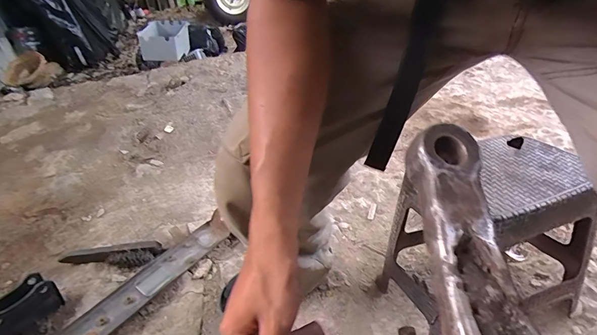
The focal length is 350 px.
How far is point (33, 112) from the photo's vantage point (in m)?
1.47

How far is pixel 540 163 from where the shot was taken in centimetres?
59.3

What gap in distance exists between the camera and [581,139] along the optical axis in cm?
35.4

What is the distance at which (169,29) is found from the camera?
2.12m

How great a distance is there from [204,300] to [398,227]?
0.44 m

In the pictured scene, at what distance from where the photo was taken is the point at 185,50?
2.16m

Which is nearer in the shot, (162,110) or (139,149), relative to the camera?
(139,149)

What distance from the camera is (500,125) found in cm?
125.2

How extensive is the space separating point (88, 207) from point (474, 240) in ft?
3.58

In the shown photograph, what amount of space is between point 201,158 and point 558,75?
1.04 m

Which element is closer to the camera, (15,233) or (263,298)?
(263,298)

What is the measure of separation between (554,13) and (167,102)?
1.52m

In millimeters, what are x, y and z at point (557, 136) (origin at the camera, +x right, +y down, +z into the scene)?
(846, -101, 1150)

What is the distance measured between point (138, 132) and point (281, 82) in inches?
47.45

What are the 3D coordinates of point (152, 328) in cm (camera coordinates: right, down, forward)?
(-29.0, 32.2, 70.2)

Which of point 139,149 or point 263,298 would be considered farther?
point 139,149

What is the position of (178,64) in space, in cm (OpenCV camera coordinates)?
(-68.3, -58.6, 199.6)

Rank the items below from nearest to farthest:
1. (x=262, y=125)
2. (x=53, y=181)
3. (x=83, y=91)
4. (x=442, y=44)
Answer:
(x=262, y=125), (x=442, y=44), (x=53, y=181), (x=83, y=91)

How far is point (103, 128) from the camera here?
1.38m

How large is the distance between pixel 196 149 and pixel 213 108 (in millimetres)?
293

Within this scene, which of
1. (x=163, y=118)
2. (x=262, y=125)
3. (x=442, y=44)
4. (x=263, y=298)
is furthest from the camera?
(x=163, y=118)

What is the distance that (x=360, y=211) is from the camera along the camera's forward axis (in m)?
0.96

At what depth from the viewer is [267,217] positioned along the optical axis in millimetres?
300
